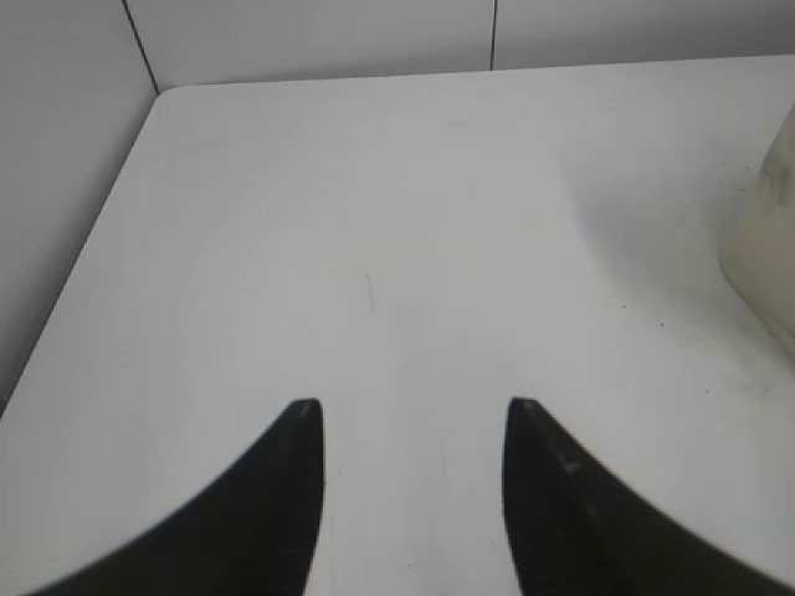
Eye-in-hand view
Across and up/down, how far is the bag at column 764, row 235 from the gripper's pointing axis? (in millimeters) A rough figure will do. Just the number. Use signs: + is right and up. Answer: +226, -38
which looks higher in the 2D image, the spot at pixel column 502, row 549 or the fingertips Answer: the fingertips
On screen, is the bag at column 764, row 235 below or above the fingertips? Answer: above
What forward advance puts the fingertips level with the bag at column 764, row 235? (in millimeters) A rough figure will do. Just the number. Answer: 273
